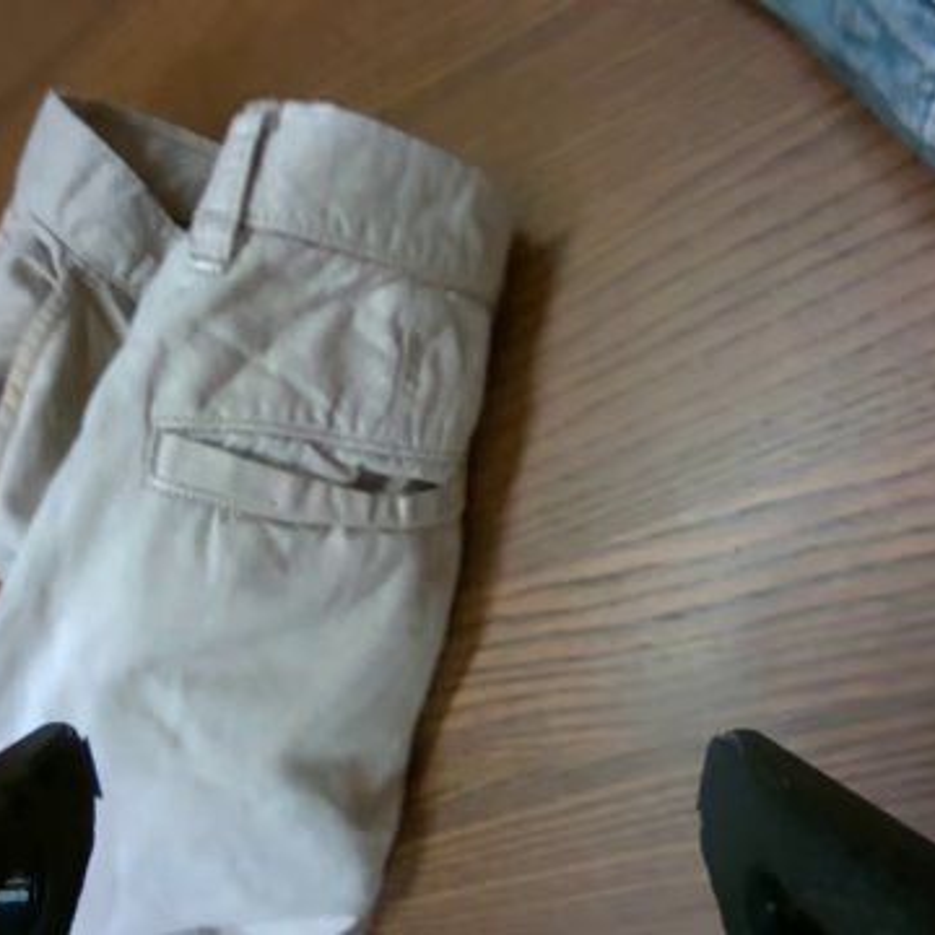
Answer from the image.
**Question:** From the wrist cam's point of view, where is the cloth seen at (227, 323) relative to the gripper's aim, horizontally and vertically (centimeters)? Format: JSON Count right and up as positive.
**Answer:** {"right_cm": -4.9, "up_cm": 0.8}

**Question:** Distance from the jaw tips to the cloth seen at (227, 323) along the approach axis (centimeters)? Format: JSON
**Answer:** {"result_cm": 16.3}

